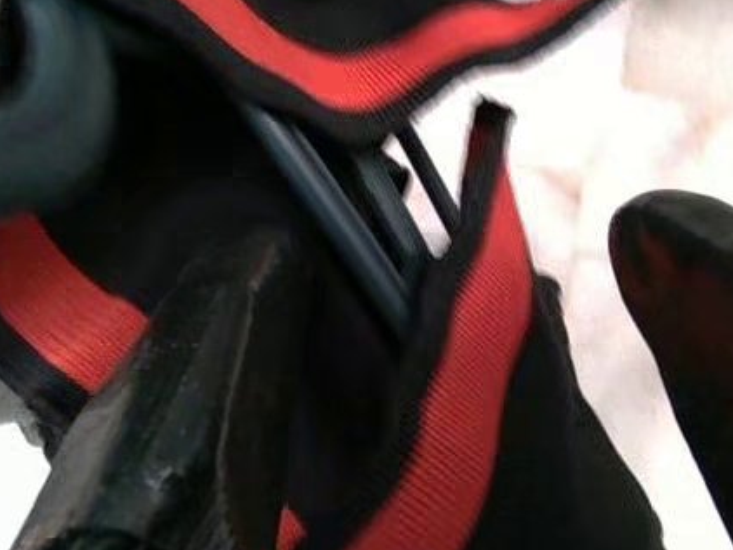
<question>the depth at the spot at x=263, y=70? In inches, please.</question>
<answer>3.8</answer>
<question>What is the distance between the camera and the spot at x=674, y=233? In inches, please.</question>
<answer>3.3</answer>
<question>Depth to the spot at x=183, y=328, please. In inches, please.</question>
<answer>2.7</answer>
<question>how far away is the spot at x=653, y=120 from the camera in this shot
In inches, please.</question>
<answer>37.0</answer>
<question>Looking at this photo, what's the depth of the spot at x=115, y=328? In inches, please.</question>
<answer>3.5</answer>
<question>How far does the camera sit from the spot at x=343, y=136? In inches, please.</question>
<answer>3.9</answer>
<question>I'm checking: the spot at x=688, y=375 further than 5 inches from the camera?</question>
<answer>no</answer>
